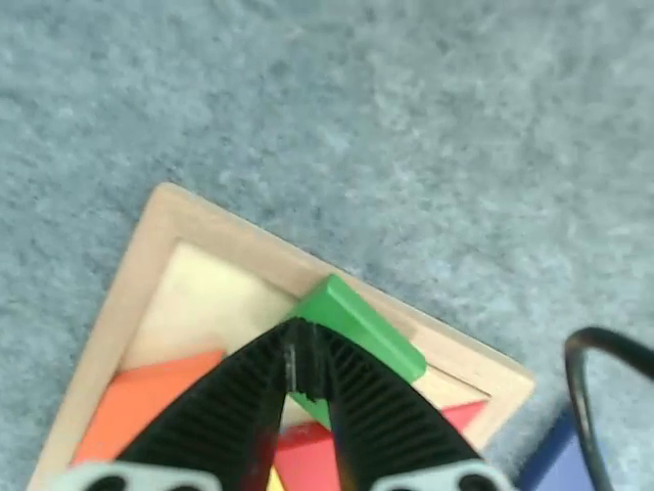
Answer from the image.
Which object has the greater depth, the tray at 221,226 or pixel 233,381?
The tray at 221,226

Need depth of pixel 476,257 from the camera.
Around 130 mm

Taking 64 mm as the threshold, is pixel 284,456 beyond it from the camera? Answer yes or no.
Yes

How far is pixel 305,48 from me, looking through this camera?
Around 112 mm

